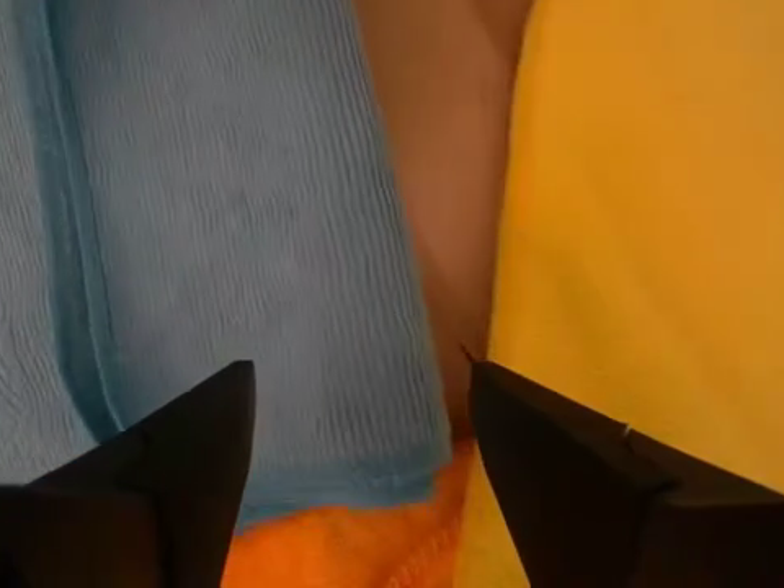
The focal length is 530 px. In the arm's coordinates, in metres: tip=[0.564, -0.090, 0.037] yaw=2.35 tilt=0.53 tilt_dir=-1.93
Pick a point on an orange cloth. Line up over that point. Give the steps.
Orange cloth: at (342, 547)
Going straight down, the gripper lands at: (392, 385)
Gap right in the image ≈ -0.013 m
Gap up in the image ≈ -0.042 m
Image right, in the arm's axes = (cos(yaw), sin(yaw)) = (cos(2.35), sin(2.35)) = (-0.703, 0.711)
Image up, in the arm's axes = (-sin(yaw), cos(yaw)) = (-0.711, -0.703)
Move = gap right × image right + gap up × image up = -0.013 × (-0.703, 0.711) + (-0.042) × (-0.711, -0.703) = (0.039, 0.020) m
Target = tip + move = (0.564, -0.090) + (0.039, 0.020) = (0.603, -0.070) m
Length of the move = √(0.039² + 0.020²) = 0.044 m
Lined up to begin with (within 0.02 m)? 0.044 ≥ 0.02, so no
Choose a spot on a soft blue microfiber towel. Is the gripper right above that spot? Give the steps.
Soft blue microfiber towel: at (102, 214)
Going straight down, the gripper lands at: (392, 385)
Gap right in the image ≈ -0.084 m
Gap up in the image ≈ 0.050 m
Image right, in the arm's axes = (cos(yaw), sin(yaw)) = (cos(2.35), sin(2.35)) = (-0.703, 0.711)
Image up, in the arm's axes = (-sin(yaw), cos(yaw)) = (-0.711, -0.703)
Move = gap right × image right + gap up × image up = -0.084 × (-0.703, 0.711) + 0.050 × (-0.711, -0.703) = (0.024, -0.095) m
Target = tip + move = (0.564, -0.090) + (0.024, -0.095) = (0.588, -0.185) m
Length of the move = √(0.024² + (-0.095)²) = 0.098 m
Lined up (within 0.02 m)? 0.098 ≥ 0.02, so no
